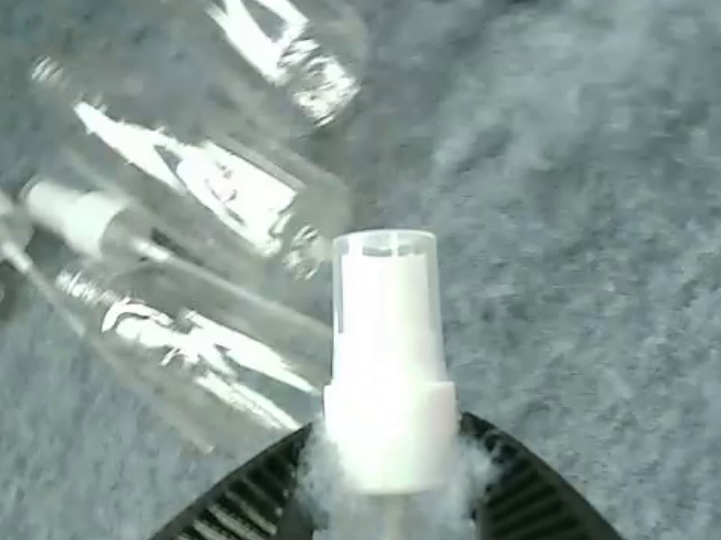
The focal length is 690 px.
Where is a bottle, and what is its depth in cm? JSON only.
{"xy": [228, 195], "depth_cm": 22.4}
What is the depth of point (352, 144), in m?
0.213
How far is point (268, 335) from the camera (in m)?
0.218
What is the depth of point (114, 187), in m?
0.236
